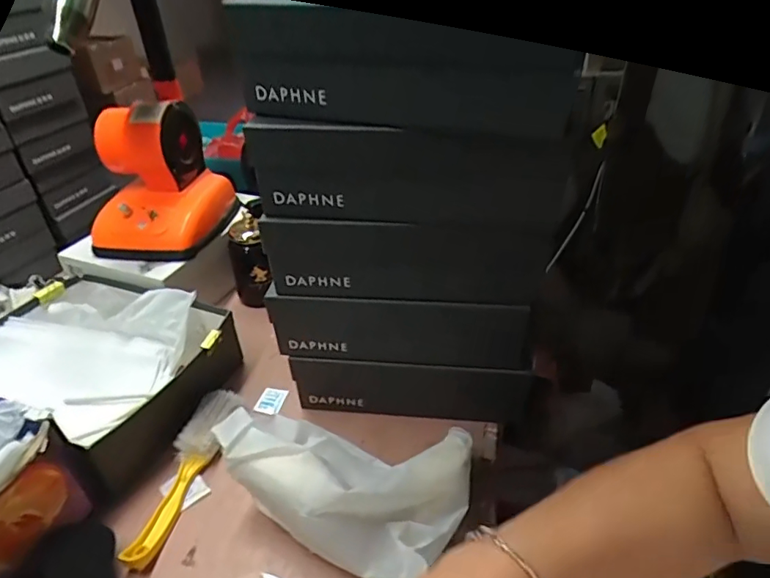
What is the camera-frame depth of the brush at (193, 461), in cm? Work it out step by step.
Opposite edges: (230, 391), (127, 568)
Physical span parallel to the image plane ≈ 24.2 cm
Apparent span = √((230 − 127)² + (568 − 391)²) = 205 px
Focal length ≈ 520 px
Depth = focal length × physical span ÷ apparent span = 520 × 24.2 ÷ 205 = 61.4 cm
